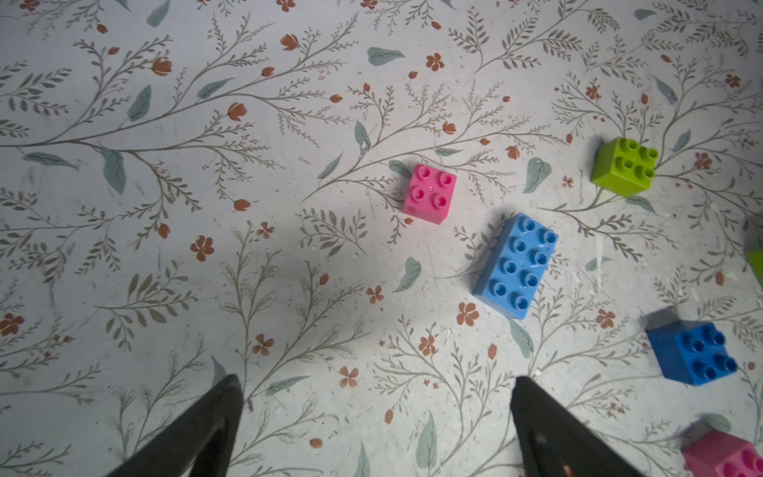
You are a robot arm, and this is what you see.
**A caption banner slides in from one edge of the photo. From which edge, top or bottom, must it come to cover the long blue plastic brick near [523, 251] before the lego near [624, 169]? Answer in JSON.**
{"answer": "bottom"}

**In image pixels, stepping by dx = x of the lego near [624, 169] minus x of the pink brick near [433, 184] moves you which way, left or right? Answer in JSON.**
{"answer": "right"}

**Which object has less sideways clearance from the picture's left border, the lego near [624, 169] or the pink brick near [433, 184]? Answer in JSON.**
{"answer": "the pink brick"}

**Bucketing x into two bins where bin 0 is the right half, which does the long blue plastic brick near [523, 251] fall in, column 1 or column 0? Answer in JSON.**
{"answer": "column 0"}

